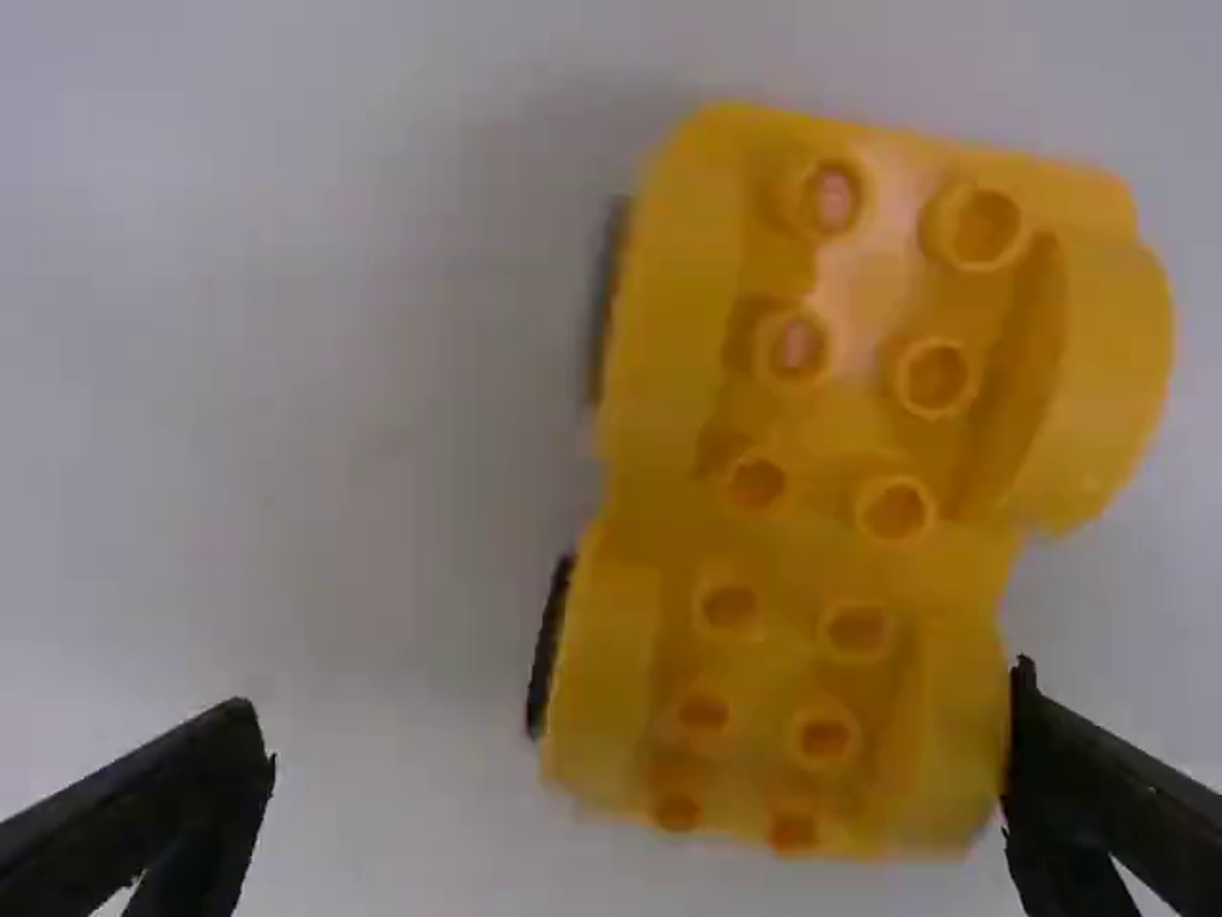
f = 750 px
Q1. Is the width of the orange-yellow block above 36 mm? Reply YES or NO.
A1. YES

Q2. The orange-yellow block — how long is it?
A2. Tip to tip, the orange-yellow block measures about 79 mm.

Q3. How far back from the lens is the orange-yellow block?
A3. Seen from the camera, the orange-yellow block lies at a depth of 75 mm.

